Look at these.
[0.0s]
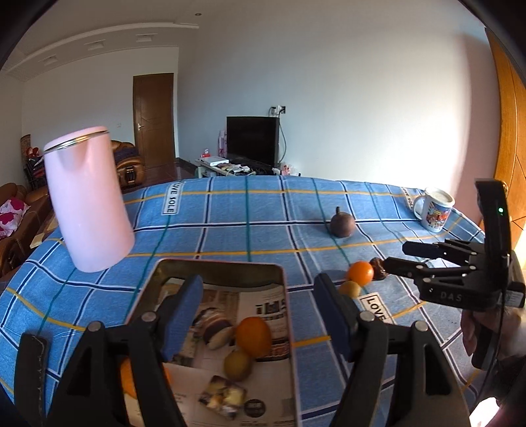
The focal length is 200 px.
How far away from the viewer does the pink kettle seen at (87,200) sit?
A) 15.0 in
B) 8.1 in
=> B
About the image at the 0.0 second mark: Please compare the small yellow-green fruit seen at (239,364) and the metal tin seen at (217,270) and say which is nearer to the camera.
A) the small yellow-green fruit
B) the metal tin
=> A
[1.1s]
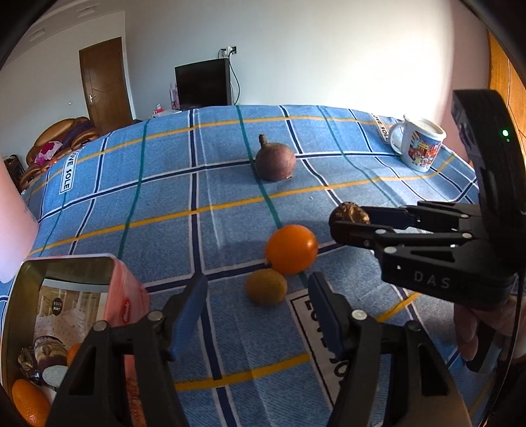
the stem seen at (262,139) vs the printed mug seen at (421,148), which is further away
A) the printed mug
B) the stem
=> A
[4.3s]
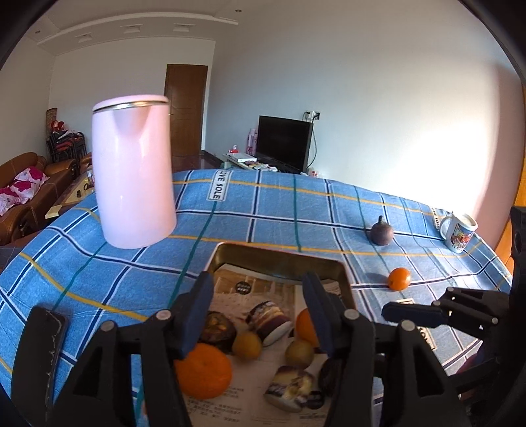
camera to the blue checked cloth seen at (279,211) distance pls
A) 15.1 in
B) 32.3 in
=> A
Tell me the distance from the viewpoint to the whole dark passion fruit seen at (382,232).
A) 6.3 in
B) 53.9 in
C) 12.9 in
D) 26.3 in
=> C
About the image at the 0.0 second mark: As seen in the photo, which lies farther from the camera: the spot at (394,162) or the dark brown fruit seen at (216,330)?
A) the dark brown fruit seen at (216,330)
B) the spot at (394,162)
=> B
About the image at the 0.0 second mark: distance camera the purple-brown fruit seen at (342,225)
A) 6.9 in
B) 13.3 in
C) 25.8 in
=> B
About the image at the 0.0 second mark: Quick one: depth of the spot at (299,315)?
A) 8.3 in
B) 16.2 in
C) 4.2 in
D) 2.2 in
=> A
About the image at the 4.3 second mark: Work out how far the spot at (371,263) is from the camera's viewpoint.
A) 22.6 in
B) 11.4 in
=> B
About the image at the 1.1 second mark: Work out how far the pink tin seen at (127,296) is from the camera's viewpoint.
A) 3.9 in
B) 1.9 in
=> A
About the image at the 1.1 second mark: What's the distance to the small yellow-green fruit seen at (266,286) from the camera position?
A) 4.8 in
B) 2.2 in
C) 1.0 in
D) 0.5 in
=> A
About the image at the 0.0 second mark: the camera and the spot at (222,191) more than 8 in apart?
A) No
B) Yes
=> B
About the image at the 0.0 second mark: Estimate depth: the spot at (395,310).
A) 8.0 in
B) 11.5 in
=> A
